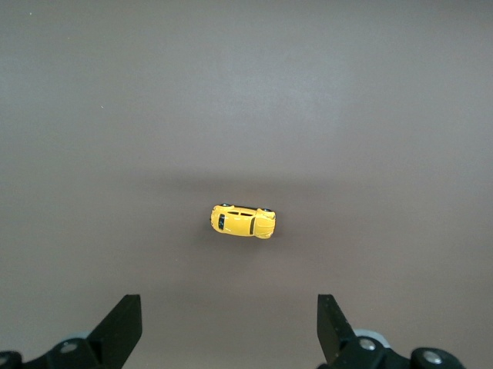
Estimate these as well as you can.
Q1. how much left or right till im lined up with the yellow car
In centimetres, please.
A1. It comes to 2.0 centimetres to the left.

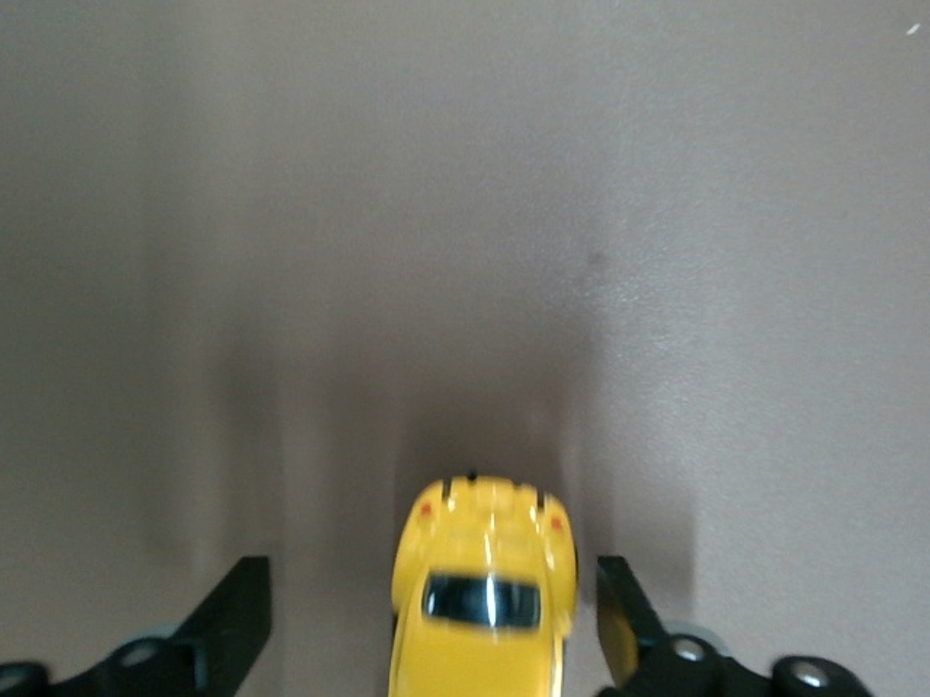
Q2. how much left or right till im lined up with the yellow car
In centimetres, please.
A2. It comes to 1.4 centimetres to the right.

